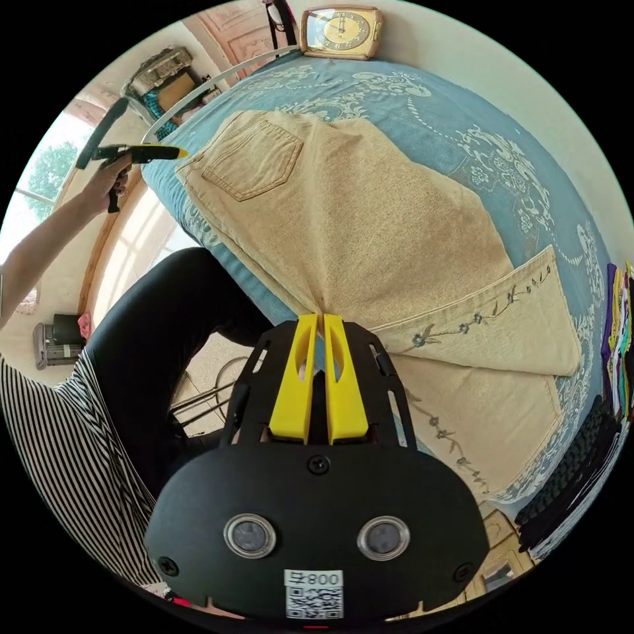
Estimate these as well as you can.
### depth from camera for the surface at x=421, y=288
I'd say 15.1 centimeters.

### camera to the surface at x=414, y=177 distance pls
12.8 centimeters or so.

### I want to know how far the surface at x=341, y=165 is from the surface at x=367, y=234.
Just about 8.5 centimeters.

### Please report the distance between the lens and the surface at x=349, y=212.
It's about 15.8 centimeters away.

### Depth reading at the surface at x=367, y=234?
About 15.5 centimeters from the camera.

